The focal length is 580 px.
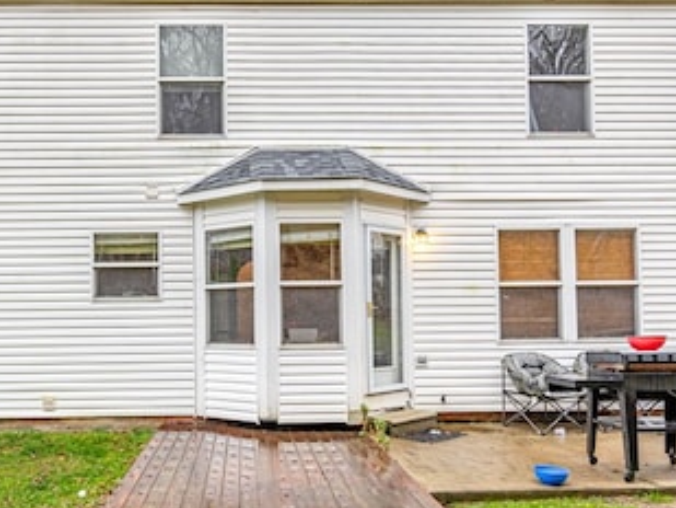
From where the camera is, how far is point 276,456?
5.47m

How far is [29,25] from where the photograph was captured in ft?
23.3

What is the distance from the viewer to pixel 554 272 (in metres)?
8.30

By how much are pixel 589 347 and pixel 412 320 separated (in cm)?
227

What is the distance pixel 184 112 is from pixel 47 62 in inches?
74.8

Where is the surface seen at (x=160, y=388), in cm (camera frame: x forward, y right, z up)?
(696, -227, -171)

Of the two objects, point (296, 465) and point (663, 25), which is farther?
point (663, 25)

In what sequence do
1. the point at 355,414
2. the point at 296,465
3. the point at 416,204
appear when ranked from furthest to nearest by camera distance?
the point at 416,204, the point at 355,414, the point at 296,465

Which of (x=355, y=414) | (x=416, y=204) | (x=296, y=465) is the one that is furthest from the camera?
(x=416, y=204)

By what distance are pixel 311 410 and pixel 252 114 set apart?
152 inches

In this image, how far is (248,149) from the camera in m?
7.62

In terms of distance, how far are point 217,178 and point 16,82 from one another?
9.73ft

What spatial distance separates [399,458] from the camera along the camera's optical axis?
5567 millimetres

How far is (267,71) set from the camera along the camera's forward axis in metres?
7.82

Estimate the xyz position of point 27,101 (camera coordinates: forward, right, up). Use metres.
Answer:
(7.02, -4.04, 1.99)

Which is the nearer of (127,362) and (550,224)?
(127,362)

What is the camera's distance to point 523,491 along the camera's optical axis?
4780 millimetres

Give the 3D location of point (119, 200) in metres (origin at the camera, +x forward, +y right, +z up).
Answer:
(7.12, -2.84, 0.69)

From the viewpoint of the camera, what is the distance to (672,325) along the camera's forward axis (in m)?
8.51

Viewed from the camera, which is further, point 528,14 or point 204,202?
point 528,14

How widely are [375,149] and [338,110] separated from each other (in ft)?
2.34

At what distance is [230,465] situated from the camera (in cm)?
507

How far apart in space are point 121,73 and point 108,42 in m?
0.44
